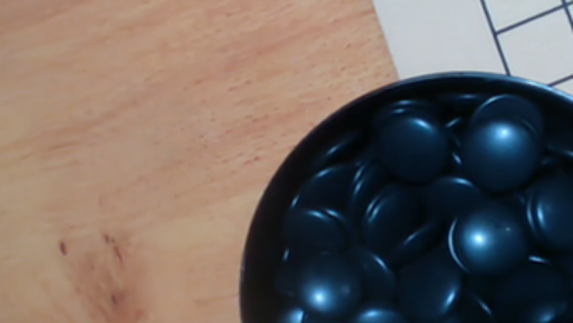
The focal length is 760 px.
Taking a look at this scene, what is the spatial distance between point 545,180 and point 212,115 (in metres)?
0.13

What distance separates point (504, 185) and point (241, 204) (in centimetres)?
10.5

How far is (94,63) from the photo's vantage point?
302 mm

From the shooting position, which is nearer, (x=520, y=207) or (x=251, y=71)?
(x=520, y=207)

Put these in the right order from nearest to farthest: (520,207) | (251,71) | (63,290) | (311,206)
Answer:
(520,207), (311,206), (251,71), (63,290)

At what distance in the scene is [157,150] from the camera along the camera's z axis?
292mm

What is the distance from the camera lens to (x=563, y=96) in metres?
0.20

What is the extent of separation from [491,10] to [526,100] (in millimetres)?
55

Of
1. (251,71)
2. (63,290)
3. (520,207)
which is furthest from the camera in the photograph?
(63,290)

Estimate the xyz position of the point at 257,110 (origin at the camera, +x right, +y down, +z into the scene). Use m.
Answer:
(-0.010, -0.019, 0.280)

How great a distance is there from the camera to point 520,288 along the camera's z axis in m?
0.21

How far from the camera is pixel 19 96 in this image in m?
0.31

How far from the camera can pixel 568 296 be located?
207mm

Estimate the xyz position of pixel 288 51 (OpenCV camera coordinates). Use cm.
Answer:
(0.1, -3.9, 27.7)

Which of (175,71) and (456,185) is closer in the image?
(456,185)

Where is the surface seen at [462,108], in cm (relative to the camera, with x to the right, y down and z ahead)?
(5.1, -1.5, 21.7)

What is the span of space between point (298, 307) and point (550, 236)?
7.8 centimetres

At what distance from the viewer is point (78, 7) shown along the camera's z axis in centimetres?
30.6

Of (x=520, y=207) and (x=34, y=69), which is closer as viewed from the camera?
(x=520, y=207)

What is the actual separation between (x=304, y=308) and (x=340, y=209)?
0.03m

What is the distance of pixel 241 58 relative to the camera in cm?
28.3

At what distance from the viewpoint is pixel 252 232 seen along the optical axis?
0.748 feet

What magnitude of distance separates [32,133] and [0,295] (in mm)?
66
